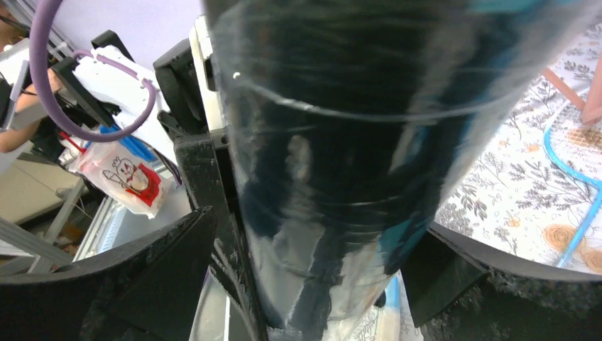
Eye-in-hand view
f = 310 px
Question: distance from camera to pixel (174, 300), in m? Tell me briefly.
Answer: About 0.102 m from the camera.

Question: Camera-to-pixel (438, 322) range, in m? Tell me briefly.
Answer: Somewhere near 0.097 m.

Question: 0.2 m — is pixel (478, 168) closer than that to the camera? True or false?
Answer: false

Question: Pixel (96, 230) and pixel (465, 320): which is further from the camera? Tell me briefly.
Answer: Pixel (96, 230) is farther.

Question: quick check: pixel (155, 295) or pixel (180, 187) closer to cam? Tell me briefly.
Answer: The closer one is pixel (155, 295).

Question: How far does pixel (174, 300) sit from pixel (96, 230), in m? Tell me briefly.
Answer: ~0.871 m

